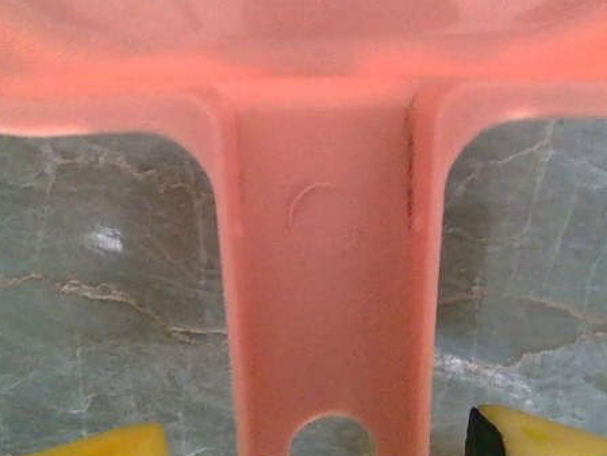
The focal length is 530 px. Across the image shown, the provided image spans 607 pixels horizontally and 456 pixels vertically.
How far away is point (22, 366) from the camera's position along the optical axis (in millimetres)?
112

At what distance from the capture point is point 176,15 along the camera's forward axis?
0.087m

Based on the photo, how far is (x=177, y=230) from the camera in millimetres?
101

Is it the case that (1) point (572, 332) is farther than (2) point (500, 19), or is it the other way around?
(1) point (572, 332)

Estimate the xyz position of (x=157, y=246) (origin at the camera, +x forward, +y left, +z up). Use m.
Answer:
(0.102, 0.028, -0.004)

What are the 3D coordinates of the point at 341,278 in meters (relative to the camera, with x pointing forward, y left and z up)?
(0.083, -0.006, -0.008)

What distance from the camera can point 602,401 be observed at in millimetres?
115

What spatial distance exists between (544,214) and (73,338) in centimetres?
9.7

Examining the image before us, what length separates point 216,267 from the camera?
0.103m

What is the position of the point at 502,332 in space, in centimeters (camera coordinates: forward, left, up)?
(10.9, -4.1, -2.2)

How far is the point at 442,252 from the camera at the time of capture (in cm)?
10.2

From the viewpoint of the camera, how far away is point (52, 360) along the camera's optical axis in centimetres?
11.1

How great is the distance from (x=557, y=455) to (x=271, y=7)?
0.260 ft

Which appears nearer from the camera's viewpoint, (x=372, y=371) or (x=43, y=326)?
(x=372, y=371)

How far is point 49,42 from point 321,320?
0.064m

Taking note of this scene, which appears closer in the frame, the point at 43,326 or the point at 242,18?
the point at 242,18

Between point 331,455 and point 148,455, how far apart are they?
5.1cm

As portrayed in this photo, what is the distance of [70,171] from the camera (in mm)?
97

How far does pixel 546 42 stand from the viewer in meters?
0.088
